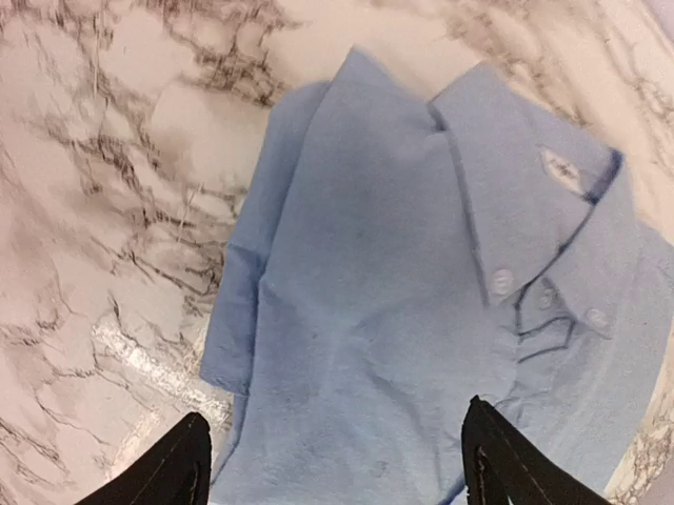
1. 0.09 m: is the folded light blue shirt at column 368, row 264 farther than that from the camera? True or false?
true
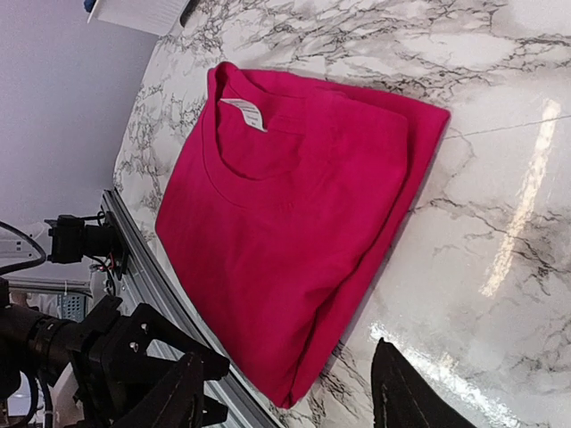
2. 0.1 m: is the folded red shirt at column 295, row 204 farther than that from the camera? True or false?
true
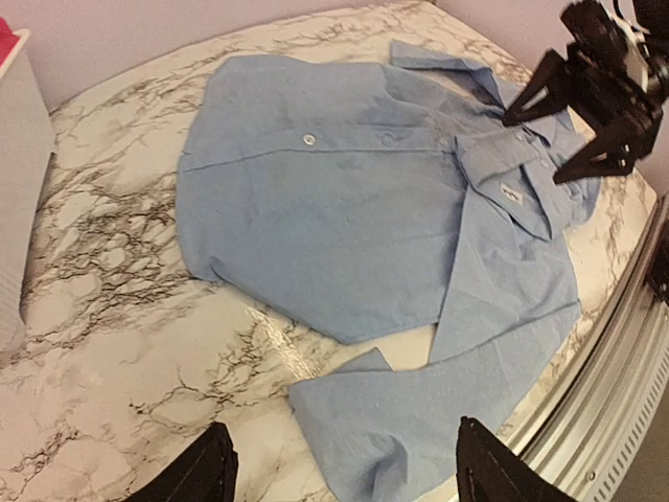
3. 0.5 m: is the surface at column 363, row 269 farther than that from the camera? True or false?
false
